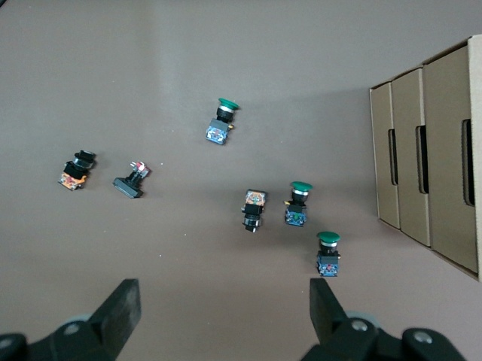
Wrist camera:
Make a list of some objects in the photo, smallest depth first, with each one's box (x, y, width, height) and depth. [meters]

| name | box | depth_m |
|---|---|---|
| beige cardboard box | [423, 35, 59, 240] | 0.302 |
| beige cardboard box | [392, 68, 38, 178] | 0.394 |
| beige cardboard box | [371, 83, 28, 145] | 0.484 |
| green push button switch | [218, 98, 21, 13] | 0.513 |
| green push button switch | [291, 181, 22, 11] | 0.527 |
| green push button switch | [317, 232, 23, 12] | 0.540 |

